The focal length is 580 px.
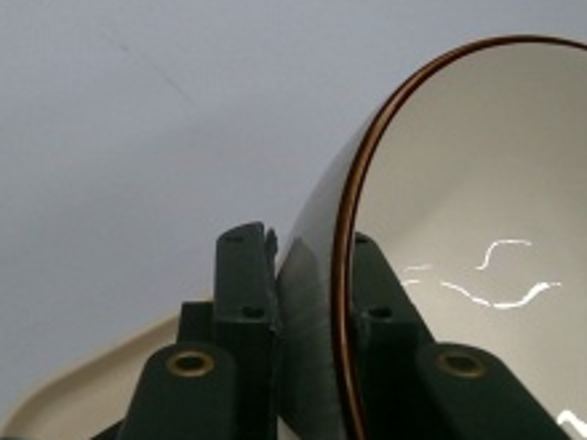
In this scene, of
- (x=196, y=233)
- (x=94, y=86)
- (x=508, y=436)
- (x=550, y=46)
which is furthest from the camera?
(x=94, y=86)

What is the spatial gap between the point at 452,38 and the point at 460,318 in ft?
0.88

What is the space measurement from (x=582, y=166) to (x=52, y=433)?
155 mm

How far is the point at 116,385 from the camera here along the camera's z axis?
0.18 m

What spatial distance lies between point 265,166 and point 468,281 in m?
0.14

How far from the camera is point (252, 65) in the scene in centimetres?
29.1

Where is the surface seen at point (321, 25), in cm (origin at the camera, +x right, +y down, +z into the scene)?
(1.4, -10.8, 32.9)

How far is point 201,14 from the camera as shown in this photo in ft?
0.99

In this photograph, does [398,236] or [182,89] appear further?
[182,89]

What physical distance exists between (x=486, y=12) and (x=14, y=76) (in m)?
0.30

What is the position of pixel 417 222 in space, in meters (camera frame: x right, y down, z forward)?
(0.026, 0.001, 0.129)

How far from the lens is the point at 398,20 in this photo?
356 mm

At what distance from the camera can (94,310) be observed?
19.3 cm

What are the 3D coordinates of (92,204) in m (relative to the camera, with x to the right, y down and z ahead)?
(-0.078, -0.006, 0.217)

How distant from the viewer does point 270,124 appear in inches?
10.73

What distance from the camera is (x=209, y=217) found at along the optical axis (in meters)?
0.23

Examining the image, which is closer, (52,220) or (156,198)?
(52,220)

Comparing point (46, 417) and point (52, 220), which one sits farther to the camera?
point (52, 220)

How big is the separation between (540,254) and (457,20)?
11.36 inches

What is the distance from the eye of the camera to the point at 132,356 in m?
0.18

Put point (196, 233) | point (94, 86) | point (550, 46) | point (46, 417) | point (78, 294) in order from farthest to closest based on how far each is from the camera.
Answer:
1. point (94, 86)
2. point (196, 233)
3. point (78, 294)
4. point (46, 417)
5. point (550, 46)

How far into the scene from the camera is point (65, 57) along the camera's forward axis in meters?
0.25

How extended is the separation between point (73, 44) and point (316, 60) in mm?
123
